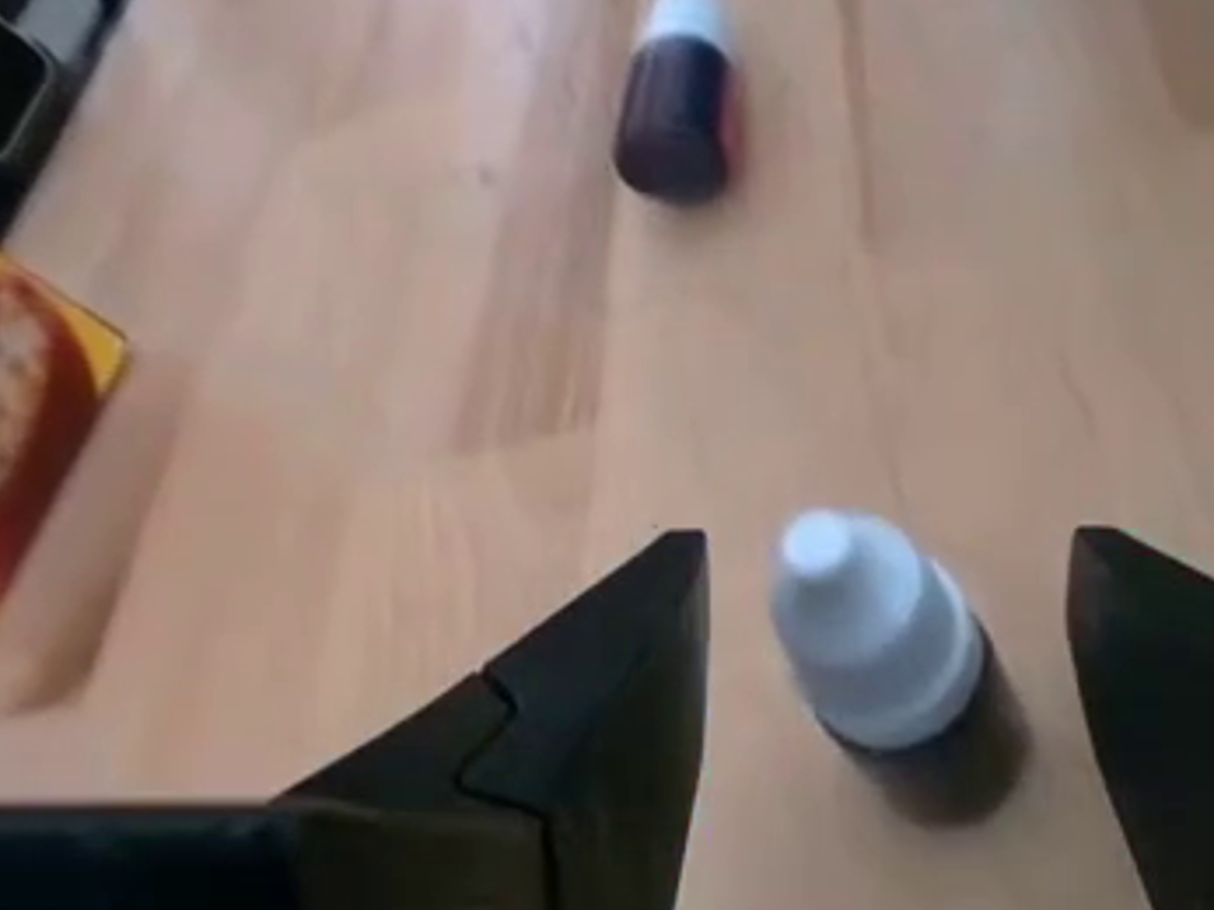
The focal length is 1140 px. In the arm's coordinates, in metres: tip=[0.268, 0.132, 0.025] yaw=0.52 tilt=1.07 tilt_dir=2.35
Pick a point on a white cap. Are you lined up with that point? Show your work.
White cap: at (883, 663)
Going straight down, the gripper lands at: (885, 580)
Error right in the picture ≈ 0.001 m
Error up in the picture ≈ -0.011 m
Picture right, in the arm's axes = (cos(yaw), sin(yaw)) = (cos(0.52), sin(0.52)) = (0.868, 0.497)
Picture up, in the arm's axes = (-sin(yaw), cos(yaw)) = (-0.497, 0.868)
Move = error right * picture right + error up * picture up = 0.001 * (0.868, 0.497) + (-0.011) * (-0.497, 0.868) = (0.006, -0.009) m
Target = tip + move = (0.268, 0.132) + (0.006, -0.009) = (0.274, 0.123) m
Length of the move = sqrt(0.006^2 + (-0.009)^2) = 0.011 m
Lined up (within 0.02 m)? 0.011 < 0.02, so yes
